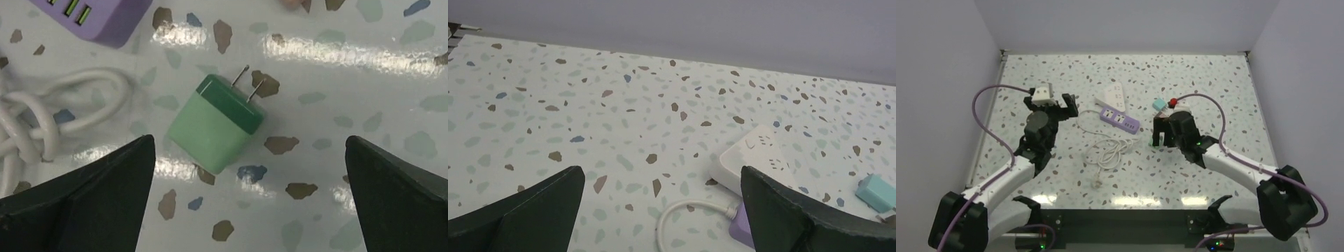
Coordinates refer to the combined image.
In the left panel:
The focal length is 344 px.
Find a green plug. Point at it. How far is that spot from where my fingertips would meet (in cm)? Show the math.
Where the fingertips would meet: pixel (249, 145), depth ≈ 14.9 cm
Green plug: pixel (218, 120), depth ≈ 19.7 cm
Forward = object depth − fingertip depth = 19.7 − 14.9 = 4.8 cm
Right of the fingertips ≈ -1.8 cm
Down from the fingertips ≈ -0.8 cm
Distance = √(forward² + right² + down²) = √(4.8² + (-1.8)² + (-0.8)²) = 5.2 cm
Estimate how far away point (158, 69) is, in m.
0.22
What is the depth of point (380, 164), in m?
0.11
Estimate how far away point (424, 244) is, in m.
0.08
